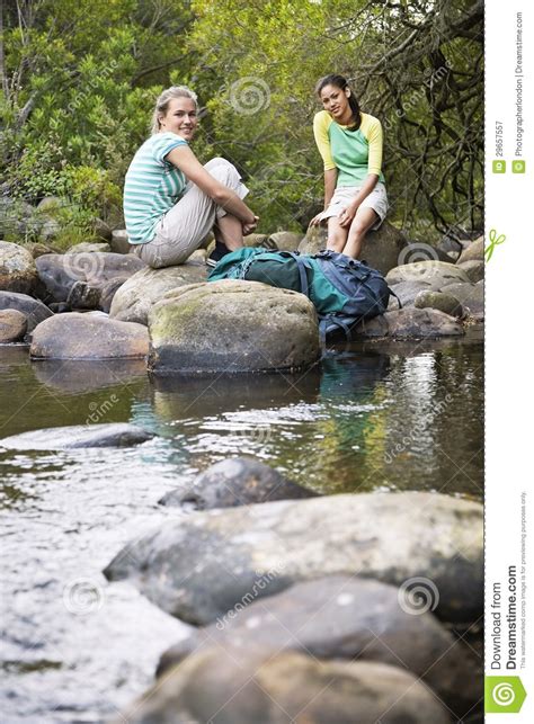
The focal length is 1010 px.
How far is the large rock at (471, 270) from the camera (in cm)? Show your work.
Endpoints: (458, 264), (484, 264)
True size: about 29.3 cm
Size in pixels = 484 - 458 = 26 px
Distance from the camera = focal length * true size / size in pixels = 1010 * 29.3 / 26 = 1138.2 cm
